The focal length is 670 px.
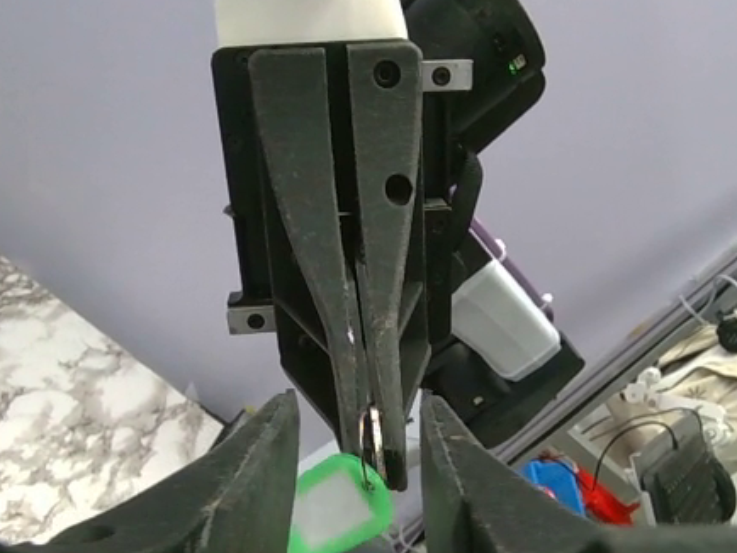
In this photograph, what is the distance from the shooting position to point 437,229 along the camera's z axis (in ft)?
0.733

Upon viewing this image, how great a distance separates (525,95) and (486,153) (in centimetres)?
43.9

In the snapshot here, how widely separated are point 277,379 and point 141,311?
20.2cm

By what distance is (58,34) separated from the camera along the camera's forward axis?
778 millimetres

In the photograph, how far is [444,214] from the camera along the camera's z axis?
0.731 feet

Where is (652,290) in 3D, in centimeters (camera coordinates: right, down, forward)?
(33.4, 1.7, 77.1)

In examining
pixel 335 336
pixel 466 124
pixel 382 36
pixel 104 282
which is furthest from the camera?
pixel 104 282

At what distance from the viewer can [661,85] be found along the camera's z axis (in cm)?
68.9

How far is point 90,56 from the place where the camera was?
0.782 m

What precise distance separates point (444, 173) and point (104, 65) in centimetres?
67.4

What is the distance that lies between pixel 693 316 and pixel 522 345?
0.362 meters

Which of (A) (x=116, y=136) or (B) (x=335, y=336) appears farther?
(A) (x=116, y=136)

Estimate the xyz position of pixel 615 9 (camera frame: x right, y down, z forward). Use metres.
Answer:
(0.245, -0.264, 0.670)

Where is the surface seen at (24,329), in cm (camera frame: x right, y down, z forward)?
(-39.9, 6.3, 77.5)

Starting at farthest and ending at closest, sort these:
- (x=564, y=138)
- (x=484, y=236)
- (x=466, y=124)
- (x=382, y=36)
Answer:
1. (x=564, y=138)
2. (x=484, y=236)
3. (x=466, y=124)
4. (x=382, y=36)

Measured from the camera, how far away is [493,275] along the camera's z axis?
407 mm

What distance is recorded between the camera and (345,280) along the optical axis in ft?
0.590

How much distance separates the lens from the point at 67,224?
2.833ft

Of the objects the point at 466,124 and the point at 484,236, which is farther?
the point at 484,236

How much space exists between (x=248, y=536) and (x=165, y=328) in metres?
0.847

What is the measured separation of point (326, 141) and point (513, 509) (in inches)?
5.20

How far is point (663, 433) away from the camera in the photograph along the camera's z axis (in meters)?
0.814

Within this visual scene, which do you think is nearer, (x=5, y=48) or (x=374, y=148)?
(x=374, y=148)
